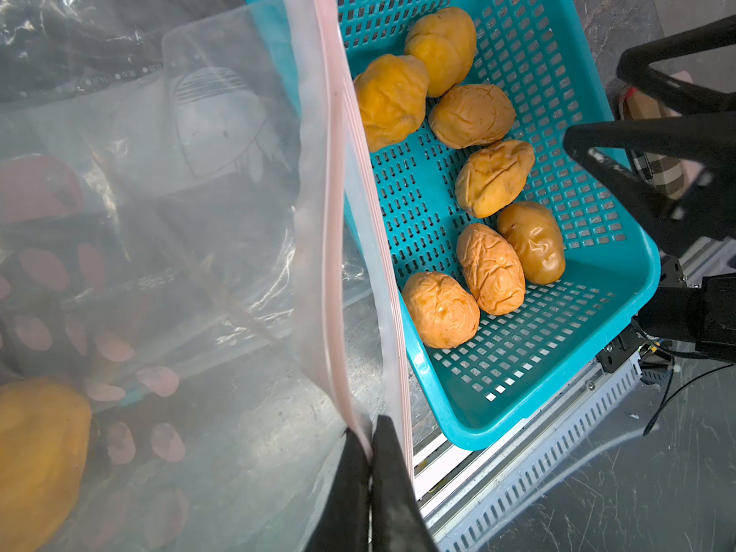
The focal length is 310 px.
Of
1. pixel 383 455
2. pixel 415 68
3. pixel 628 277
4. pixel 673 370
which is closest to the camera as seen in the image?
pixel 383 455

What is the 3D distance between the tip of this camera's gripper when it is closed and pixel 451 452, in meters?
0.29

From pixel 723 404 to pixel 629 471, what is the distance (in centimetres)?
22.5

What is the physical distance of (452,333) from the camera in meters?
0.28

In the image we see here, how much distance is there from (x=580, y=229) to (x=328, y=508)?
355 mm

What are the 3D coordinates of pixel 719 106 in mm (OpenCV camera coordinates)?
(189, -86, 160)

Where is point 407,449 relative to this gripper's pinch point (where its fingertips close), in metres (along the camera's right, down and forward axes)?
(0.013, 0.010, 0.014)

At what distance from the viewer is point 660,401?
439 millimetres

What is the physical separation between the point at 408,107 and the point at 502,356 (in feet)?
0.72

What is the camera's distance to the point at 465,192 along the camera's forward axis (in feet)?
1.00

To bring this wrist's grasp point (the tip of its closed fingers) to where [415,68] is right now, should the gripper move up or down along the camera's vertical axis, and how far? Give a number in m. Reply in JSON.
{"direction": "up", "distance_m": 0.205}

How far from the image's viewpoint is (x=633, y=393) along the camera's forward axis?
42.3 centimetres

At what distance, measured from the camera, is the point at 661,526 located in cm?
43.5

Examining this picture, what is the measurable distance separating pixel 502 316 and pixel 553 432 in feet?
0.58

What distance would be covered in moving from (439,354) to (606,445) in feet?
0.96

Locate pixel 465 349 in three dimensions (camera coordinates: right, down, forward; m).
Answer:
(0.095, 0.066, 0.300)

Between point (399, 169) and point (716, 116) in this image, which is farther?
point (399, 169)

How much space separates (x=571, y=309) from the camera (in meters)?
0.29

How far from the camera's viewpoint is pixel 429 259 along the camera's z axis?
328mm

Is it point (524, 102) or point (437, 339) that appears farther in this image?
point (524, 102)

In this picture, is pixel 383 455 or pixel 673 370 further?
pixel 673 370

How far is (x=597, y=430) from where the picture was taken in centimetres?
40.2

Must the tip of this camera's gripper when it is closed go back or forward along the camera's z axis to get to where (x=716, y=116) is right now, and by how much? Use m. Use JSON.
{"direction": "forward", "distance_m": 0.019}

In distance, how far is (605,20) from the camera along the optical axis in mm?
418

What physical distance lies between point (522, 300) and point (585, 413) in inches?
8.44

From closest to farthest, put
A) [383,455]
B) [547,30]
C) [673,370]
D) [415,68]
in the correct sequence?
[383,455], [415,68], [547,30], [673,370]

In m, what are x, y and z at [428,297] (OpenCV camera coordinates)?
(0.052, 0.017, 0.268)
